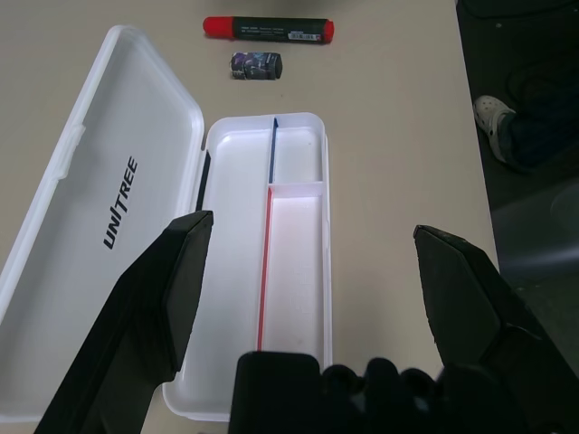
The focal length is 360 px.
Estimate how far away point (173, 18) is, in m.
0.37
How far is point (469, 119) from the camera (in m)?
0.25
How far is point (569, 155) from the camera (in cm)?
110.2
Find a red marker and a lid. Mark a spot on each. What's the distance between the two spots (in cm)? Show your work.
Red marker: pixel (310, 31), depth ≈ 30.8 cm
Lid: pixel (123, 172), depth ≈ 19.0 cm
Difference across the image ≈ 17.4 cm
Depth difference = 30.8 - 19.0 = 11.8 cm
Straight-line distance = √(difference across the image² + depth difference²) = √(17.4² + 11.8²) = 21.0 cm
